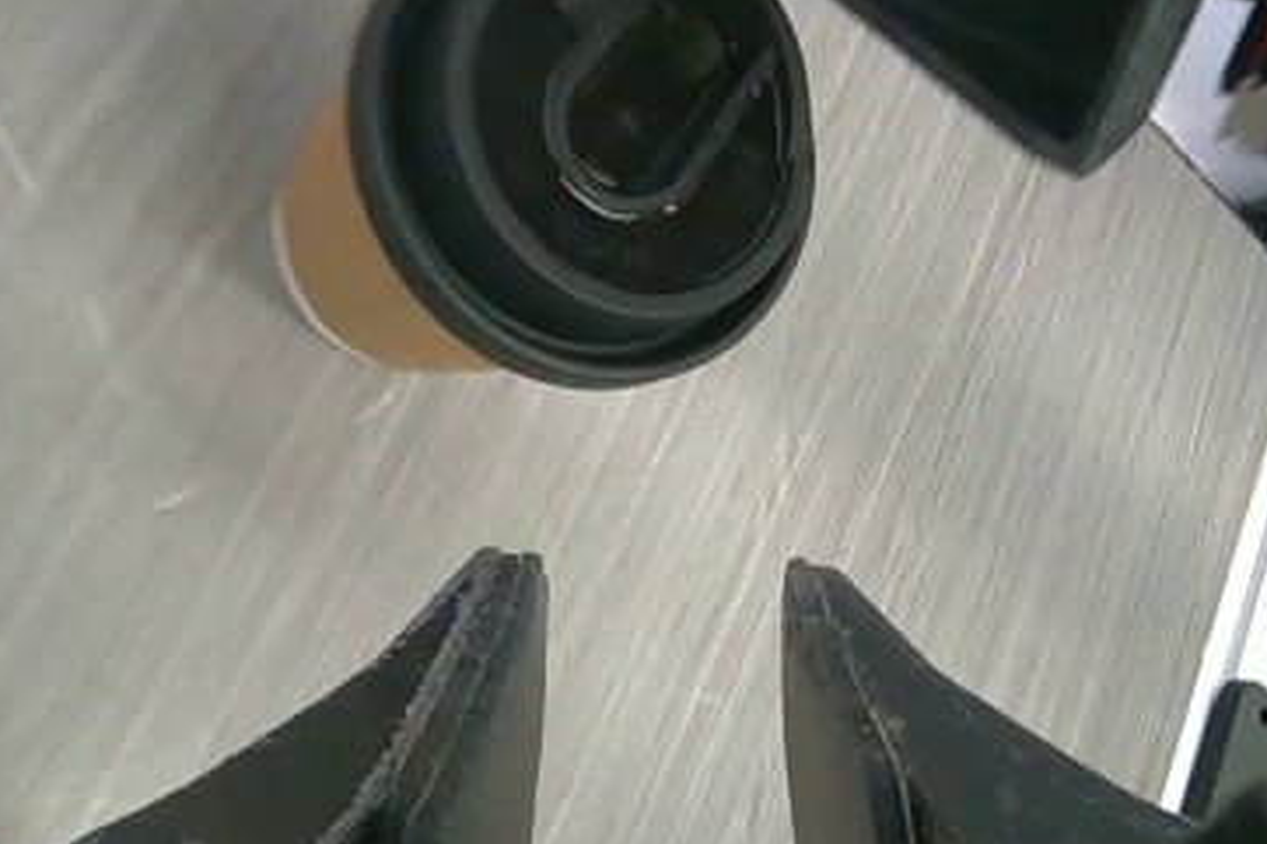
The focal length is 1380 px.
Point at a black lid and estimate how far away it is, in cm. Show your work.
Location: (582, 99)
Endpoints: (355, 136), (810, 136)
Span in pixels = 810 − 355 = 455 px
Real span ≈ 8.0 cm
Distance = focal length × real span / span in pixels = 1380 × 8.0 / 455 = 24.3 cm
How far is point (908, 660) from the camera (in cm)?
11.1
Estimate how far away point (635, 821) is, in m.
0.342
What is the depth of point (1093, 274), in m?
0.458
